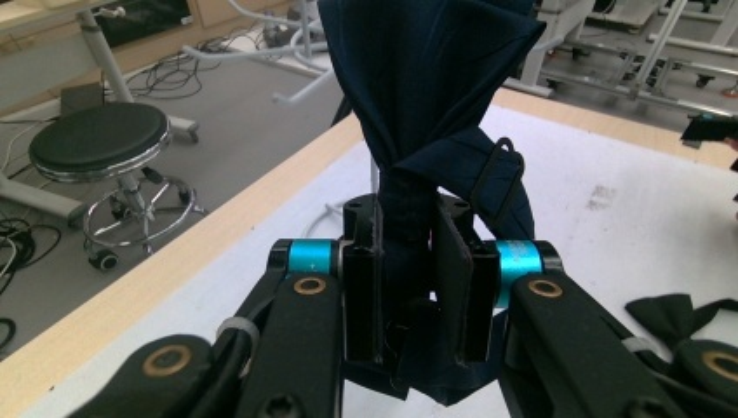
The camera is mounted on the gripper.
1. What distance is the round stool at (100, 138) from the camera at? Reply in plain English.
From the viewpoint of this photo, the round stool at (100, 138) is 932 millimetres away.
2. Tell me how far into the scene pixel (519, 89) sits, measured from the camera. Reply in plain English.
The range from the camera to pixel (519, 89) is 2020 millimetres.
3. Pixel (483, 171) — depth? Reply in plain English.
The depth of pixel (483, 171) is 96 millimetres.
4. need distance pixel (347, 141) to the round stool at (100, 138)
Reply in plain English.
The distance separating pixel (347, 141) and the round stool at (100, 138) is roughly 752 millimetres.
